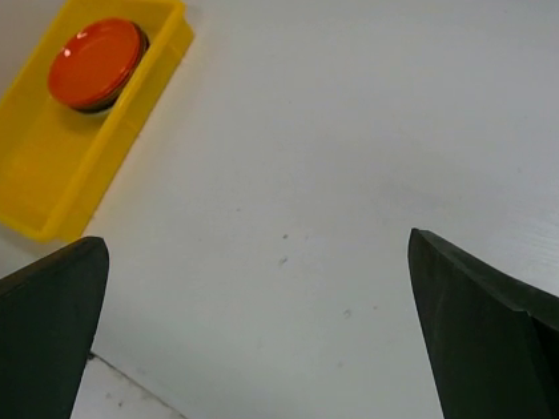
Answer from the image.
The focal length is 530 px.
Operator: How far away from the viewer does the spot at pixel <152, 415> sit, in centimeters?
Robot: 54.5 cm
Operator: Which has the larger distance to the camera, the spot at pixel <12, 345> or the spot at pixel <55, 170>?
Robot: The spot at pixel <55, 170>
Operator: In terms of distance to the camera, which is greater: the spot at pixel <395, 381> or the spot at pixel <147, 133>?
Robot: The spot at pixel <147, 133>
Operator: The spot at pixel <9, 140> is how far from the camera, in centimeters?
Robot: 78.2 cm
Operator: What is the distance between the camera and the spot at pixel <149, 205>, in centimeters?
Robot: 65.6 cm
